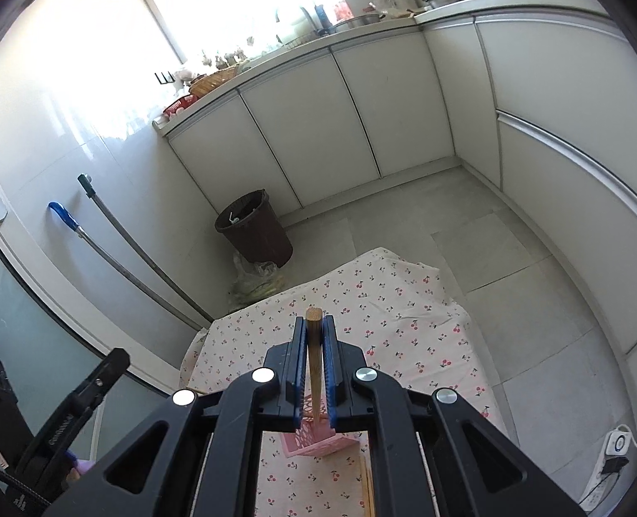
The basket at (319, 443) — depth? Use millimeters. 241 mm
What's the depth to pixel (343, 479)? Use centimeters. 26.6 cm
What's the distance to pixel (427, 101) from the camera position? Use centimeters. 87.5 cm
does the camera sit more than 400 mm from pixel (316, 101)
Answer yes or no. Yes
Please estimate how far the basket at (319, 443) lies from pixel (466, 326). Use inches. 12.5 in
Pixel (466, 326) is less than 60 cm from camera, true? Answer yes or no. Yes
